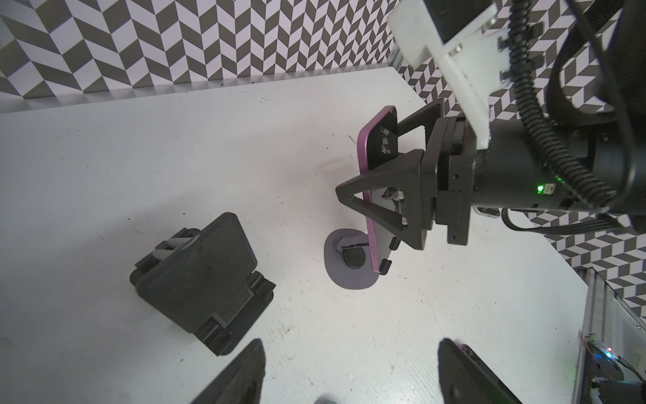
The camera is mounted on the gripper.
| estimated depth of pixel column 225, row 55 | 36.5 cm |
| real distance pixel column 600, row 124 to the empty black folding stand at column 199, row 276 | 25.5 cm |
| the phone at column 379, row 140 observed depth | 18.1 cm |
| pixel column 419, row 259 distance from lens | 36.0 cm |
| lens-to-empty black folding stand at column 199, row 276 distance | 15.9 cm |
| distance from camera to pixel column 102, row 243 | 21.8 cm |
